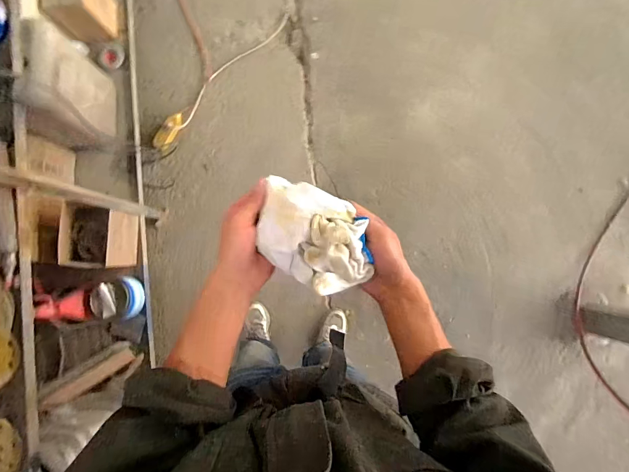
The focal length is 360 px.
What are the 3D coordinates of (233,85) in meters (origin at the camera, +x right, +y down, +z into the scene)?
(-0.339, -0.631, 1.514)

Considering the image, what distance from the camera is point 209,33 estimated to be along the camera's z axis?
5.046 feet

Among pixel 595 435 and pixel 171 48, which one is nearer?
pixel 595 435

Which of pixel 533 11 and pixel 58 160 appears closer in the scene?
pixel 58 160

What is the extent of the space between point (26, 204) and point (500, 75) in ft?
5.437

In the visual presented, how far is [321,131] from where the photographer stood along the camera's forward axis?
153.1 cm

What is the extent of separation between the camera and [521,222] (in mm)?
1432

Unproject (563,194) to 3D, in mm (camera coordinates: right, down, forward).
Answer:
(991, -164, 1439)

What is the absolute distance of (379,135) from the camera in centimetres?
148.9

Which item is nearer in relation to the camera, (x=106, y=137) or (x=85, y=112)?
(x=85, y=112)

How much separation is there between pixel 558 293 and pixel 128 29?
197.3cm

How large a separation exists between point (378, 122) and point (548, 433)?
4.517ft

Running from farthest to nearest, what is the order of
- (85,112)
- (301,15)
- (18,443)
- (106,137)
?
(301,15)
(106,137)
(85,112)
(18,443)

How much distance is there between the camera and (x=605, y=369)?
1.379 m

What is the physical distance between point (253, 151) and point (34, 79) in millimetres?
741

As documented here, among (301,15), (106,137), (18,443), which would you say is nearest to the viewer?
(18,443)

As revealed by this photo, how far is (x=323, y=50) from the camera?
1551 mm

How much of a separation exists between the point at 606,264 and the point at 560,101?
2.191 ft

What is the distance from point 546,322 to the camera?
4.546 ft

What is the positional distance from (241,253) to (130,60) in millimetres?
1442

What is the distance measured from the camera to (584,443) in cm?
135.3

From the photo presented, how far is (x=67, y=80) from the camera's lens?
1120 millimetres

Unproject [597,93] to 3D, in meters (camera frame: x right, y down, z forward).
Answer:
(1.127, -0.568, 1.440)
